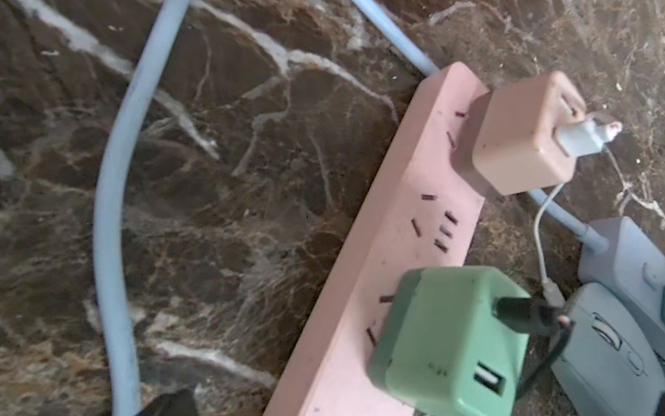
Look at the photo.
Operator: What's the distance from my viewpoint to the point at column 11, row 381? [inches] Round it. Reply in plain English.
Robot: The distance from the camera to the point at column 11, row 381 is 6 in.
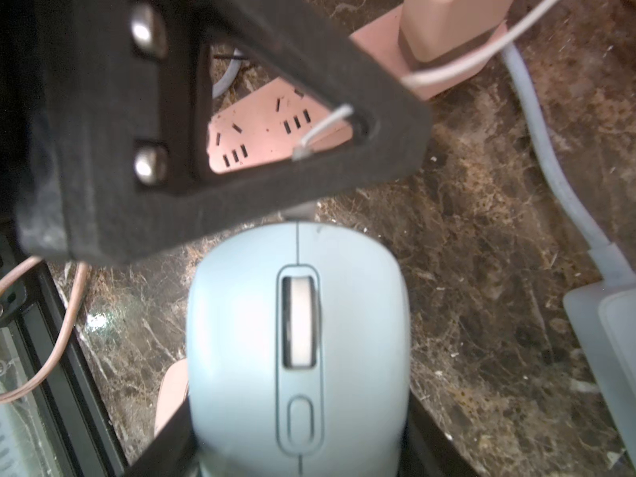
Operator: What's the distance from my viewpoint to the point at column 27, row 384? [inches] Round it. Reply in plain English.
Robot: The distance from the camera to the point at column 27, row 384 is 8 in.
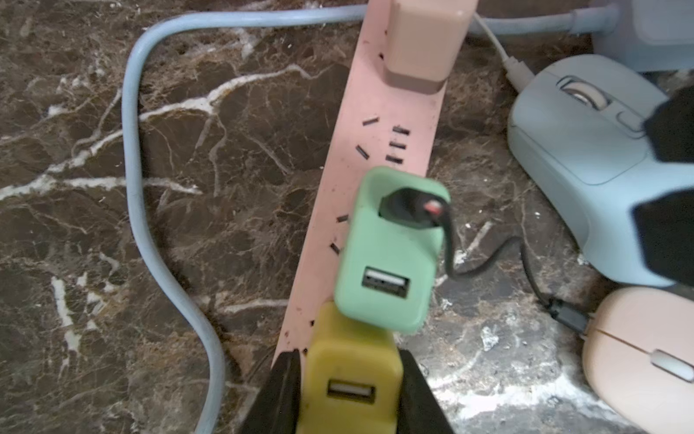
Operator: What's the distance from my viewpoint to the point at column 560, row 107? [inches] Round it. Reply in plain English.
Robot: The distance from the camera to the point at column 560, row 107 is 5 in.
